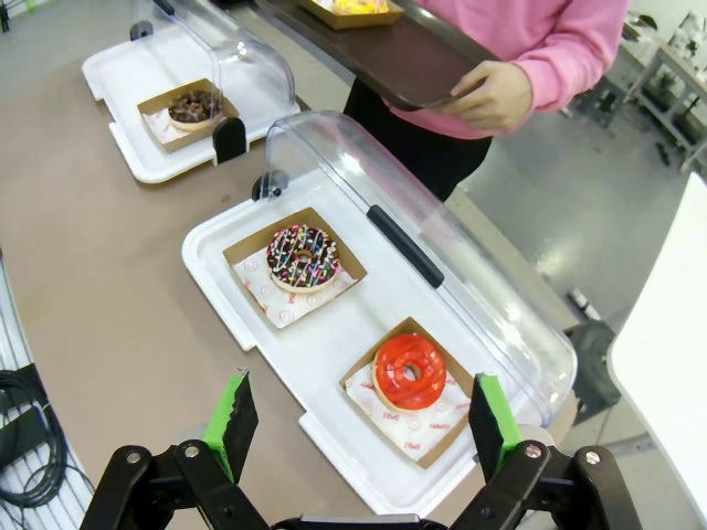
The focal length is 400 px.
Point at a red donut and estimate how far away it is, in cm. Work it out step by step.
Location: (413, 391)
Opposite edges: (409, 335), (409, 410)
Size in pixels = 410 - 335 = 75 px
Physical size: about 9.1 cm
Depth = focal length * physical size / size in pixels = 400 * 9.1 / 75 = 48.5 cm
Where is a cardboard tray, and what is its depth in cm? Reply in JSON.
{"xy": [409, 326], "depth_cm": 49.5}
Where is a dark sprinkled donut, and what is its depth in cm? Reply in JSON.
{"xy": [192, 107], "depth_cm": 60.6}
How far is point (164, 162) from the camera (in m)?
0.562
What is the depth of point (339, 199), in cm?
60.2
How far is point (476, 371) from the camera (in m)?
0.512
